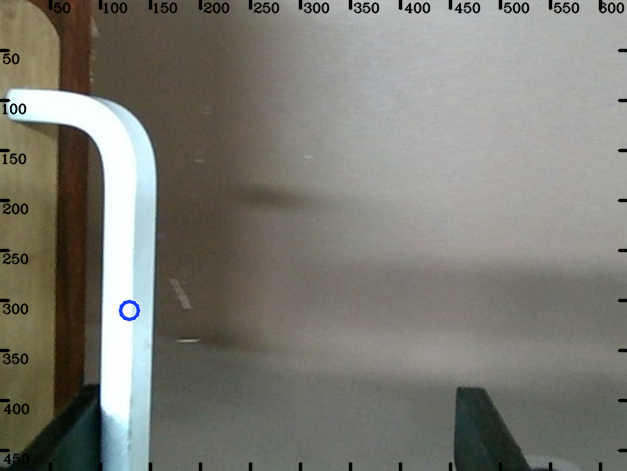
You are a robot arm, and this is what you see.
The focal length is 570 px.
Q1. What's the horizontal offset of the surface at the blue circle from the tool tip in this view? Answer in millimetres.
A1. Left 34mm

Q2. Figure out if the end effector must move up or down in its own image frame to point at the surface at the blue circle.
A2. Up

